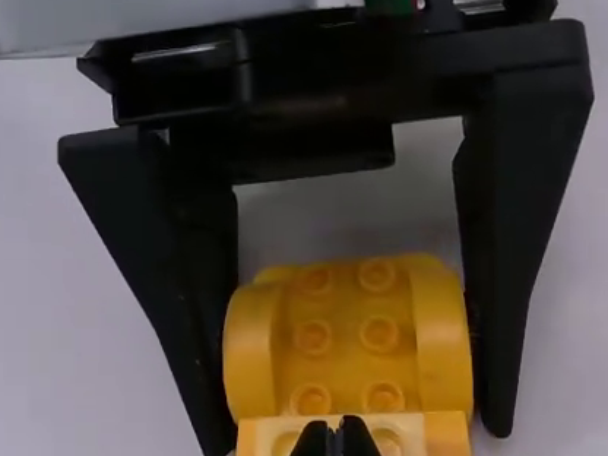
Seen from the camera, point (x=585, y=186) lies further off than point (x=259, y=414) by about 4.8 centimeters.
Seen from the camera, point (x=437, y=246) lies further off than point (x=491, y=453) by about 3.7 centimeters.
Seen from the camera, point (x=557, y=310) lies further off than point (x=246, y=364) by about 2.5 centimeters.
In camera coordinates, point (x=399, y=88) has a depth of 11.4 centimeters.
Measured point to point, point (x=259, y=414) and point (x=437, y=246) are 7.6 centimeters apart.
